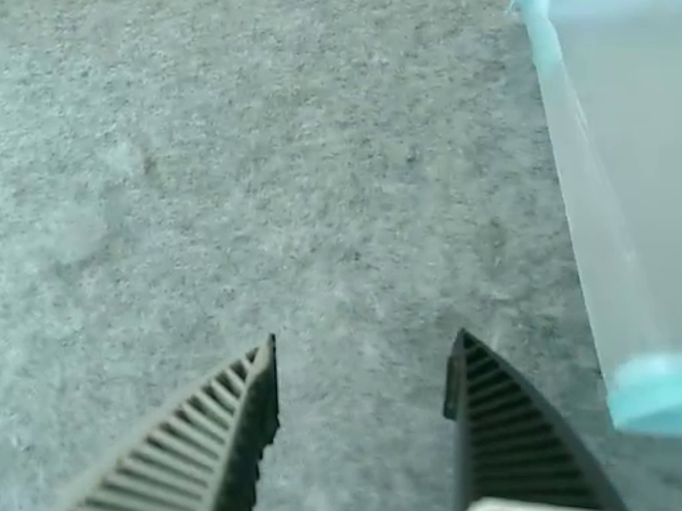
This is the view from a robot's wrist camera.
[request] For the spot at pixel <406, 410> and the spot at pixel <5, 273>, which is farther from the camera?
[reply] the spot at pixel <5, 273>
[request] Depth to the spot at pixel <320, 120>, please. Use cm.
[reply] 25.9 cm
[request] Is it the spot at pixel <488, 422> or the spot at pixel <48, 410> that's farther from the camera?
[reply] the spot at pixel <48, 410>
